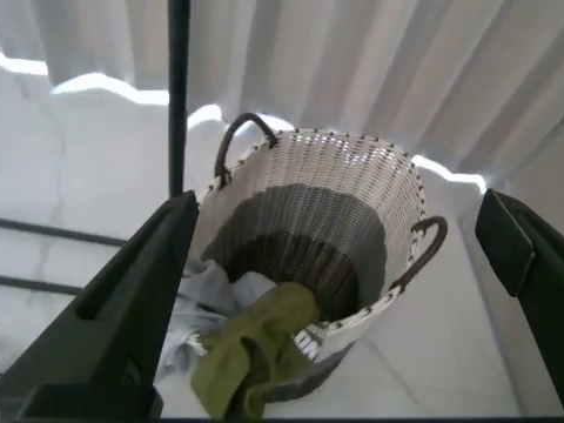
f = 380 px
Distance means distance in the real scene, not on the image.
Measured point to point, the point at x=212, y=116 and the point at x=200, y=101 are 0.07 meters apart.
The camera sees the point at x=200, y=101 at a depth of 1.25 meters.
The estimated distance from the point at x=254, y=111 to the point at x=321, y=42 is 0.32 meters.
